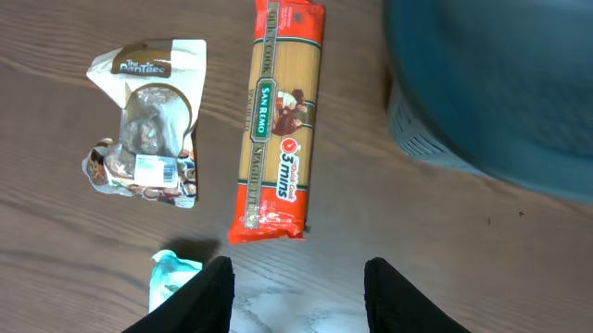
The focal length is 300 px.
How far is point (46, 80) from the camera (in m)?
0.434
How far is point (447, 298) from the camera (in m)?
0.362
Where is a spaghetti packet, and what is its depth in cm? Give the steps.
Location: (272, 188)
Edge pixels: (246, 119), (313, 126)
Apparent span = √((313 − 246)² + (126 − 119)²) = 67 px
Real span ≈ 8.4 cm
Distance = focal length × real span ÷ apparent span = 300 × 8.4 ÷ 67 = 37.6 cm
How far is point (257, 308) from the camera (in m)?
0.383
